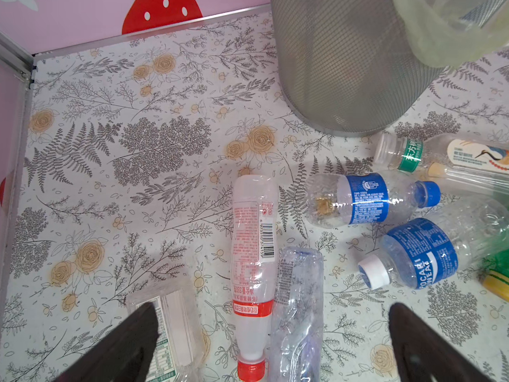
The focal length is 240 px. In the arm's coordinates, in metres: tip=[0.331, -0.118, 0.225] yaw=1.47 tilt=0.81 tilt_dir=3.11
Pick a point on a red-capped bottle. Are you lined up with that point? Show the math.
Red-capped bottle: at (253, 251)
Going straight down, the gripper lands at: (285, 287)
Offset right in the picture ≈ -0.032 m
Offset up in the picture ≈ 0.036 m
Picture right, in the arm's axes = (cos(yaw), sin(yaw)) = (cos(1.47), sin(1.47)) = (0.101, 0.995)
Picture up, in the arm's axes = (-sin(yaw), cos(yaw)) = (-0.995, 0.101)
Move = offset right · picture right + offset up · picture up = -0.032 · (0.101, 0.995) + 0.036 · (-0.995, 0.101) = (-0.039, -0.028) m
Goal = tip + move = (0.331, -0.118) + (-0.039, -0.028) = (0.292, -0.146) m
Distance to move = √((-0.039)² + (-0.028)²) = 0.048 m
Lined up (within 0.02 m)? 0.048 ≥ 0.02, so no
